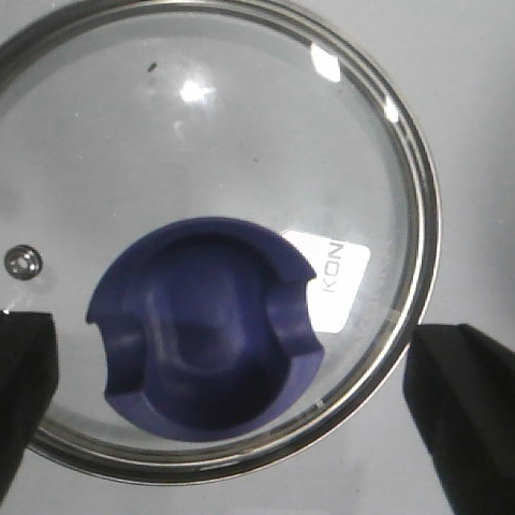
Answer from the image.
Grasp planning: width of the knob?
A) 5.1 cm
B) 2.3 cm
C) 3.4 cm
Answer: A
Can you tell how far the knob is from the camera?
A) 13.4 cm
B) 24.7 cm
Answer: A
